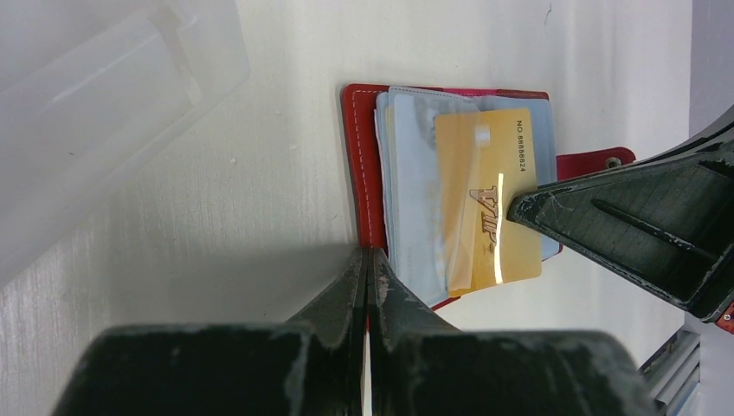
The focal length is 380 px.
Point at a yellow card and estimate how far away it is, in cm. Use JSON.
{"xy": [482, 139], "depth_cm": 17.2}
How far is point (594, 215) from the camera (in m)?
0.169
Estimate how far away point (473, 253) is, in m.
0.175
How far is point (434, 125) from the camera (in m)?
0.160
